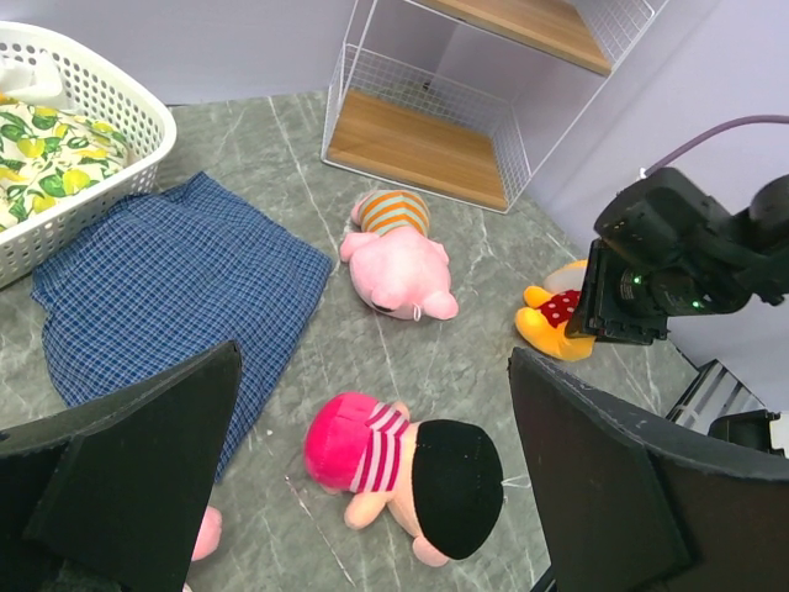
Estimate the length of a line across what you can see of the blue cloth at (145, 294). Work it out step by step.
Real size: about 22.3 cm
Opposite edges: (63, 250), (283, 369)
Apparent size = sqrt((283 - 63)^2 + (369 - 250)^2) = 250 px
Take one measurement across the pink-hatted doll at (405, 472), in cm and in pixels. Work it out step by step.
Real size: about 17.3 cm
Opposite edges: (310, 426), (497, 517)
Apparent size = sqrt((497 - 310)^2 + (517 - 426)^2) = 208 px
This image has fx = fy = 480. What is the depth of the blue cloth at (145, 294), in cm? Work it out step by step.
Distance from the camera = focal length * real size / apparent size = 480 * 22.3 / 250 = 42.8 cm
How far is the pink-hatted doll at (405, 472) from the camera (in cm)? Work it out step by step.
Distance from the camera = focal length * real size / apparent size = 480 * 17.3 / 208 = 39.9 cm
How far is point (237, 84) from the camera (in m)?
0.687
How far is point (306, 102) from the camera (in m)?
0.747
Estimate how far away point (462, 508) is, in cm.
38.1
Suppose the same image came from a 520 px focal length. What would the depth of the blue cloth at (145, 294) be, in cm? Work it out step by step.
Distance from the camera = focal length * real size / apparent size = 520 * 22.3 / 250 = 46.4 cm
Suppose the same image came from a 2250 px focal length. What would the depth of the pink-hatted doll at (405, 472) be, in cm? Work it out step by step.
Distance from the camera = focal length * real size / apparent size = 2250 * 17.3 / 208 = 187.1 cm
